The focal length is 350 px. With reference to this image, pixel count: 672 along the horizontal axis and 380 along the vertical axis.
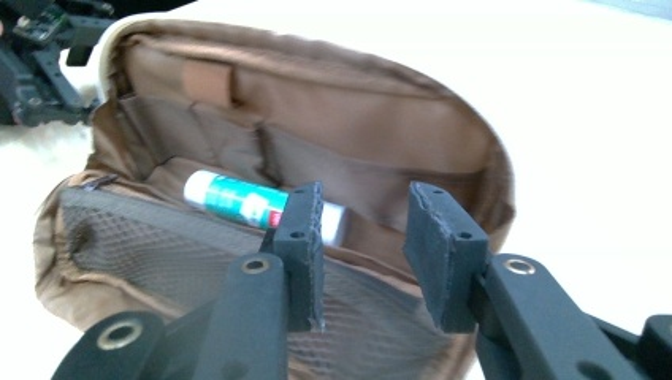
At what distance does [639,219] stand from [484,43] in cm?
20.7

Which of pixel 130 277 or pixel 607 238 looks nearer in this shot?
pixel 130 277

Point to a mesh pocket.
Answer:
(159, 244)

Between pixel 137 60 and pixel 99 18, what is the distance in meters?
0.18

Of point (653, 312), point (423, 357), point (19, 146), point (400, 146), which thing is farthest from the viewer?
point (19, 146)

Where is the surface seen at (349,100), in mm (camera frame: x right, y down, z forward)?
(6, -38, 145)

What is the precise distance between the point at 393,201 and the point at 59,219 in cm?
18.0

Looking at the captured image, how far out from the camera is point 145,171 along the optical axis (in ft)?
0.75

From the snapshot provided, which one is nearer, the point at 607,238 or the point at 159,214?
the point at 159,214

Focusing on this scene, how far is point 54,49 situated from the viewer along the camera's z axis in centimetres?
25.3

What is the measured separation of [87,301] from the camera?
0.17 meters

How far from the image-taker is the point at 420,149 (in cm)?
14.5

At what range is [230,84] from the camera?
0.16 meters

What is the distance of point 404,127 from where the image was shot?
0.14 meters

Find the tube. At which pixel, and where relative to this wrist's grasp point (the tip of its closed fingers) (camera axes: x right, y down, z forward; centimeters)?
(236,198), offset (-6.5, -0.1, 8.5)

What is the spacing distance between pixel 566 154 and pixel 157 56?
25.9 centimetres

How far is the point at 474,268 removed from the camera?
0.07 metres

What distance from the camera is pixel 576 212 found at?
20.6 cm

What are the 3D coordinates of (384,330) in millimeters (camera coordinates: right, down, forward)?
(17, 50, 122)
